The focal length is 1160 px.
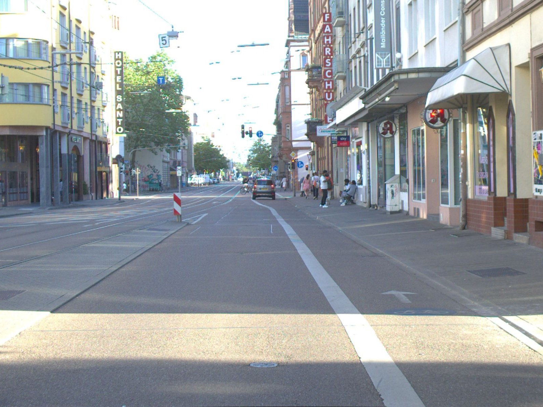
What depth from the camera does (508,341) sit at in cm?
1033

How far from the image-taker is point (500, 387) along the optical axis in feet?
27.1

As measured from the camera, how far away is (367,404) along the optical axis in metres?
7.69

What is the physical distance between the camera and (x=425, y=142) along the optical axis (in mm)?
35066

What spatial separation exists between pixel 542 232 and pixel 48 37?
56080 mm

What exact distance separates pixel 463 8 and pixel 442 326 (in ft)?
59.6

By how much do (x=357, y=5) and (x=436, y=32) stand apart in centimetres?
2716

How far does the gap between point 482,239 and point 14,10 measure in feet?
174

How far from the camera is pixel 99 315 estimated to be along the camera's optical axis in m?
12.7

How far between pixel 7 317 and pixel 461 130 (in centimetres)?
1865

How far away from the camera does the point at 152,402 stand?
7736 millimetres

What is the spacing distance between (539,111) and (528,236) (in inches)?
90.9

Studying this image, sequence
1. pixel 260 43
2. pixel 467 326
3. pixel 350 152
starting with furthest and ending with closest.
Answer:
1. pixel 350 152
2. pixel 260 43
3. pixel 467 326

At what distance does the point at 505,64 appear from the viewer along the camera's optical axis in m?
21.8

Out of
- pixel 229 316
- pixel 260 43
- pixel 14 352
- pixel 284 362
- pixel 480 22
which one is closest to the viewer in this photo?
pixel 284 362

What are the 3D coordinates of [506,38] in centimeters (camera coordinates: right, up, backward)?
(468, 326, -2308)

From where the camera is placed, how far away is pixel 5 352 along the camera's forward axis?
389 inches

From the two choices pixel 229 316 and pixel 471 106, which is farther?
pixel 471 106

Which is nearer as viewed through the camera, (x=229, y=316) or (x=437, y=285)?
(x=229, y=316)

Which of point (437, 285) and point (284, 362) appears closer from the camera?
point (284, 362)

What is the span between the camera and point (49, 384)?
8.47 m

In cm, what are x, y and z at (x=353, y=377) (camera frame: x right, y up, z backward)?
(62, -129, -868)

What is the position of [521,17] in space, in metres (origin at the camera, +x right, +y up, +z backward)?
(4.59, 3.39, -21.27)
